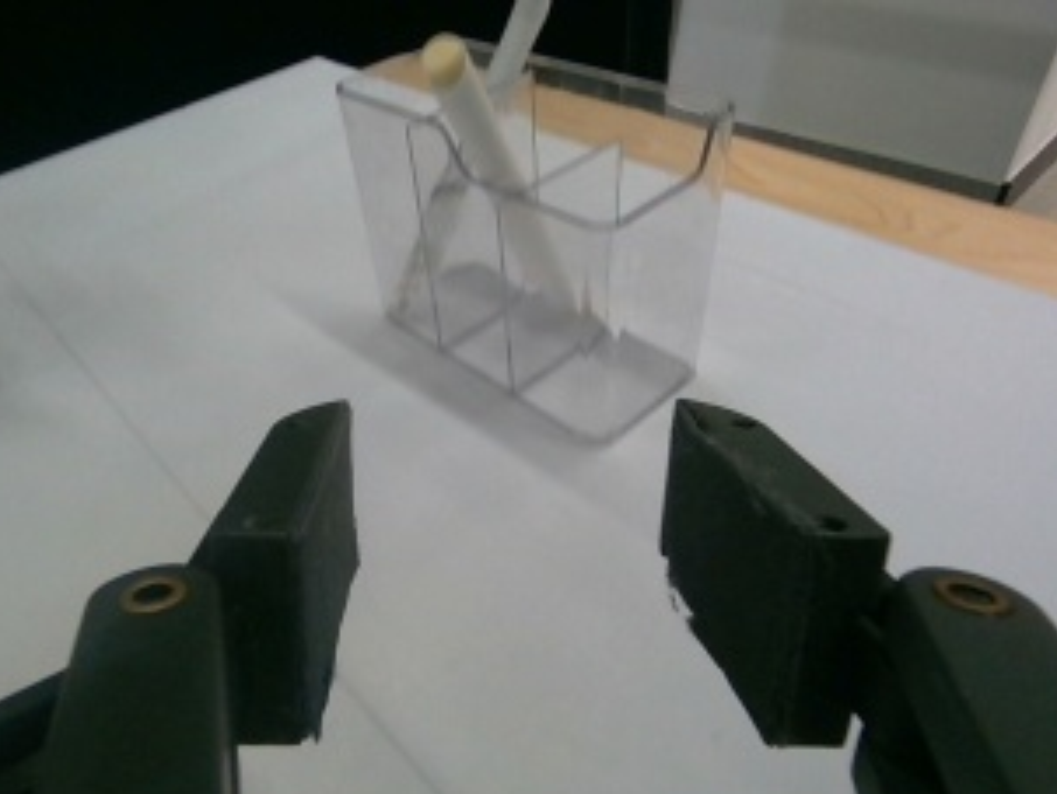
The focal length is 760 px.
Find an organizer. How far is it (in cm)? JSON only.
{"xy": [544, 274], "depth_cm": 23.2}
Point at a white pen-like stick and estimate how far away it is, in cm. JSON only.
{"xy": [453, 75], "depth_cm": 19.4}
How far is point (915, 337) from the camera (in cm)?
28.4
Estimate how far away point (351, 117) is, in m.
0.27
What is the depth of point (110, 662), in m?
0.06
